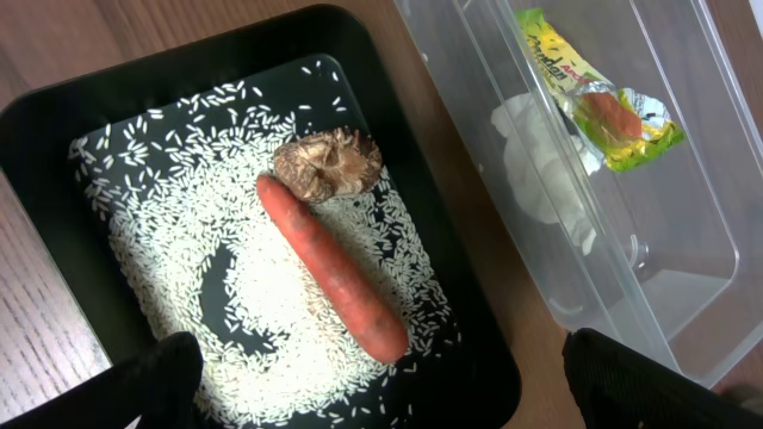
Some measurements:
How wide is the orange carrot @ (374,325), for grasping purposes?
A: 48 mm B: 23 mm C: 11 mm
B
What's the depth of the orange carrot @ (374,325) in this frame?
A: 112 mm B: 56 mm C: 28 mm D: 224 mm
D
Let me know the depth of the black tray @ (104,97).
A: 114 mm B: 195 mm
B
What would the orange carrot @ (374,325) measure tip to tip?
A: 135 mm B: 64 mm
A
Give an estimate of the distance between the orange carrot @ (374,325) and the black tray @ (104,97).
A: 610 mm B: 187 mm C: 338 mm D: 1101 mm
B
